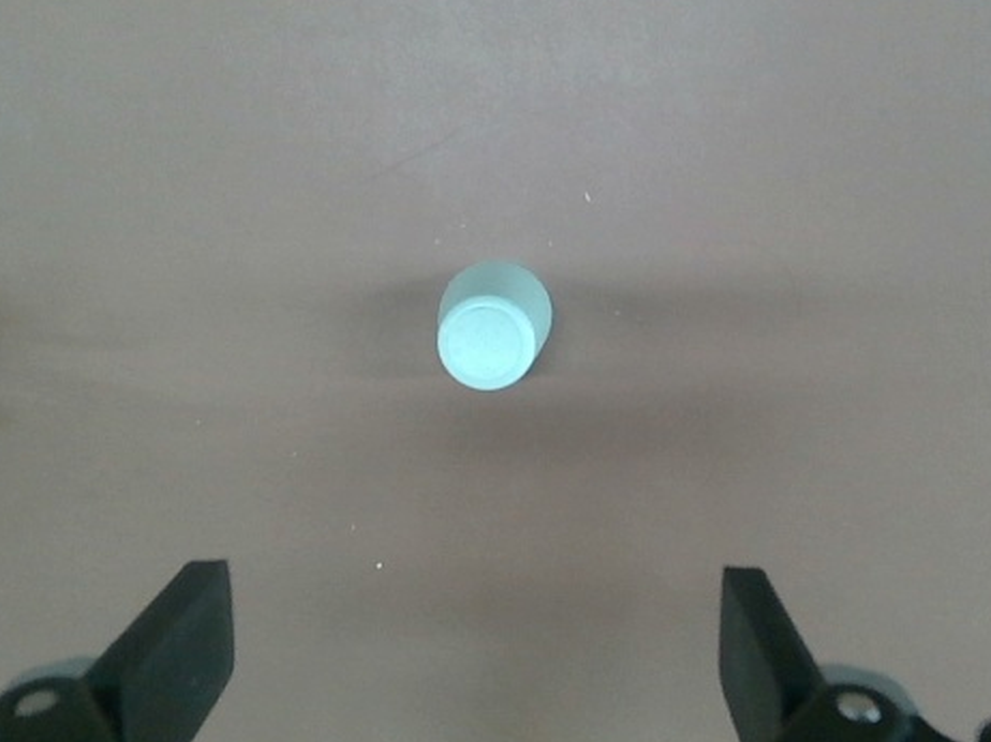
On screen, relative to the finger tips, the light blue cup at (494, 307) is higher.
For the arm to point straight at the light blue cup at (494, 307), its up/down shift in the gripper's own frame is 1 cm up.
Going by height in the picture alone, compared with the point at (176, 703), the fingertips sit higher.
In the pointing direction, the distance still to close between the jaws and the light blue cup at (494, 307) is 31 cm.
